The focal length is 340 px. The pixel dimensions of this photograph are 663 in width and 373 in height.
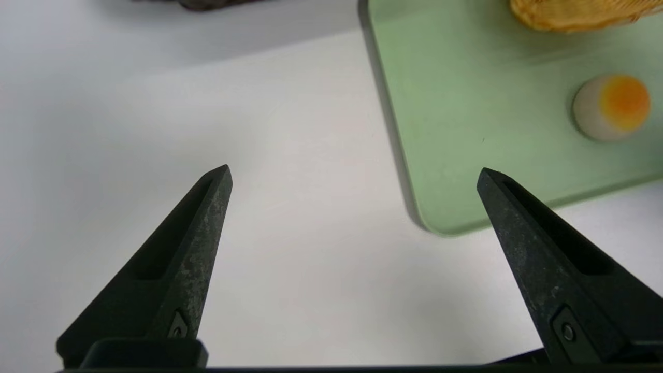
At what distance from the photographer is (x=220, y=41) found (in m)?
0.331

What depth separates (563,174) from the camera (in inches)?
13.52

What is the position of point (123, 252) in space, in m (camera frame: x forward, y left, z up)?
(0.324, 0.204, -0.062)

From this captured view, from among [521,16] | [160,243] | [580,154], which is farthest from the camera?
[580,154]

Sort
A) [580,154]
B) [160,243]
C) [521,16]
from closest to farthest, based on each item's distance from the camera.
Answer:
1. [160,243]
2. [521,16]
3. [580,154]

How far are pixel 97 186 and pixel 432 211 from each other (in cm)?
33.2

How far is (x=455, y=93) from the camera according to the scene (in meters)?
0.339

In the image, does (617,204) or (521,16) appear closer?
(521,16)

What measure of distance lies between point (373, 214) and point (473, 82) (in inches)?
6.71

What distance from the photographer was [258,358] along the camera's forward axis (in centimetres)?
33.0

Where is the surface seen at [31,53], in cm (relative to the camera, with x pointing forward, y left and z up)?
(32.2, 29.1, 13.1)

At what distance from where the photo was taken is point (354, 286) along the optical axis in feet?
1.100

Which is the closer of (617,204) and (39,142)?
(39,142)

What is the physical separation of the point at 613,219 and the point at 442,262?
19.0 cm

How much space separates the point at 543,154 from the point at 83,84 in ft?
1.534

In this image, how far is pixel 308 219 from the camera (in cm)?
33.3

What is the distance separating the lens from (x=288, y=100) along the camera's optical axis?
1.092 feet

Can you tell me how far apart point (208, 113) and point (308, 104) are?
0.100m

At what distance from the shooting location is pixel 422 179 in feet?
1.104

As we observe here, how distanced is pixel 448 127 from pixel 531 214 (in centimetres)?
25.5

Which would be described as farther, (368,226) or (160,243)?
(368,226)

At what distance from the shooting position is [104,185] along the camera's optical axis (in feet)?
1.062

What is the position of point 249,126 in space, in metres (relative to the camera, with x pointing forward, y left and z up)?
(0.331, 0.080, 0.062)
